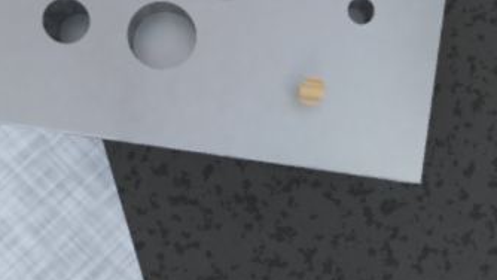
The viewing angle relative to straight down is 4 deg.
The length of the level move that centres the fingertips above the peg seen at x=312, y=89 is 2 inches.
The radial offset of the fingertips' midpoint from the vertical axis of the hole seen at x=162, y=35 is 3 inches.
